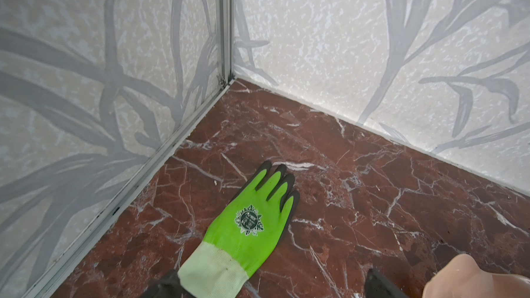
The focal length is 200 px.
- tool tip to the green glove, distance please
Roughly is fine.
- Approximately 21 centimeters
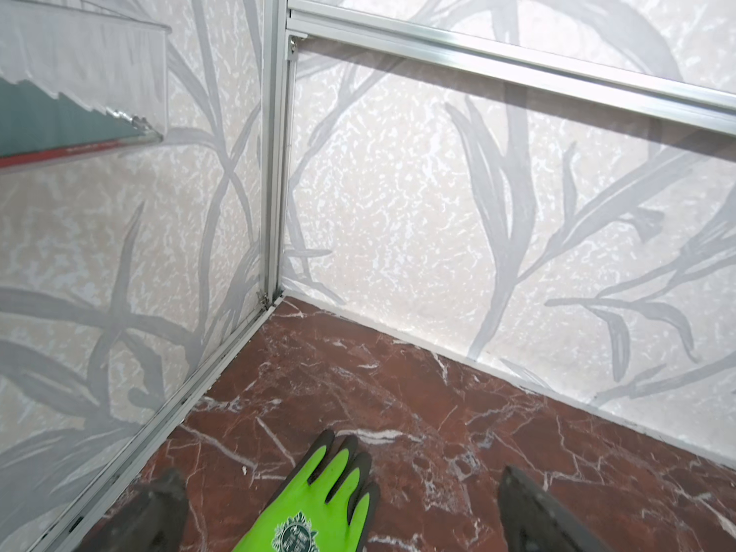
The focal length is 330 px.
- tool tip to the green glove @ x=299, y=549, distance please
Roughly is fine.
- Approximately 28 centimeters
